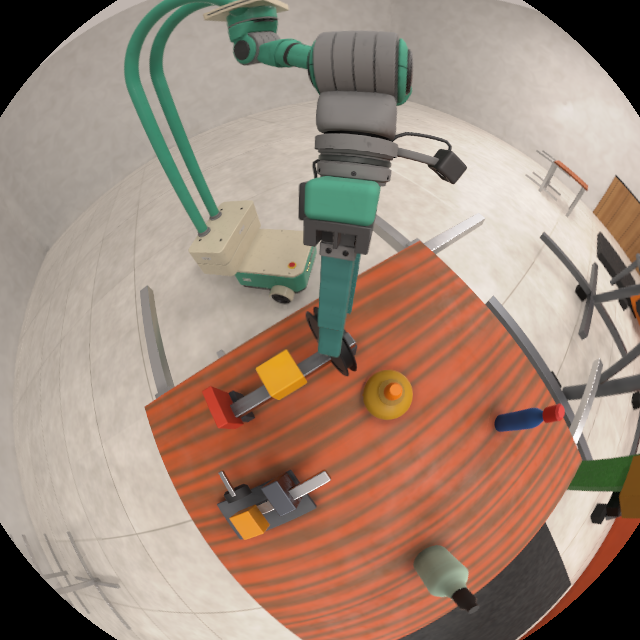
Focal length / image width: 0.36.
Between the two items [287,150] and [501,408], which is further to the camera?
[287,150]

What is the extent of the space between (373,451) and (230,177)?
2.886 m

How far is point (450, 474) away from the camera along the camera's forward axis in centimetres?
29.3

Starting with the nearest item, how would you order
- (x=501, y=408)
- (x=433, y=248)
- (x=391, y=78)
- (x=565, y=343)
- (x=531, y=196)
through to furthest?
(x=391, y=78) < (x=501, y=408) < (x=433, y=248) < (x=565, y=343) < (x=531, y=196)

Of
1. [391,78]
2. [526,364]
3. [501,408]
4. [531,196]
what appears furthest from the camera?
[531,196]

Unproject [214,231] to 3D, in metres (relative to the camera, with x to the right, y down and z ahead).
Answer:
(-0.570, -0.478, 1.081)

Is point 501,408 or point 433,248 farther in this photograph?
point 433,248

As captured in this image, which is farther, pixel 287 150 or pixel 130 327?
pixel 287 150

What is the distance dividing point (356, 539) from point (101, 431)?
6.147ft

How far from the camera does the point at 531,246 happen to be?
147.7cm

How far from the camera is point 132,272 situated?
162.5 cm

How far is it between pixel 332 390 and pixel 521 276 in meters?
1.933

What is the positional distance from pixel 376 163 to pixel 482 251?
1.864 meters

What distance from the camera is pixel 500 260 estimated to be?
1402 mm

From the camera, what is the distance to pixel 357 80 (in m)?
0.096

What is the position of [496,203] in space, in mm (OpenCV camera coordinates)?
(1966, -1298, 1772)

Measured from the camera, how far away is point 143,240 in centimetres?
183.4

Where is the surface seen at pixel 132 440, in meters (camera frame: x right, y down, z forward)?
(-1.208, 0.776, 0.971)

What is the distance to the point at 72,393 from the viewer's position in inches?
43.40

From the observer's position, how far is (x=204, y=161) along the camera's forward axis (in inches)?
103.42

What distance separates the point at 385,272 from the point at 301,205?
0.346 metres

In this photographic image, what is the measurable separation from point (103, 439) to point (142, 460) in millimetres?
474

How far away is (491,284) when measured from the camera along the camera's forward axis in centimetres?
130.6
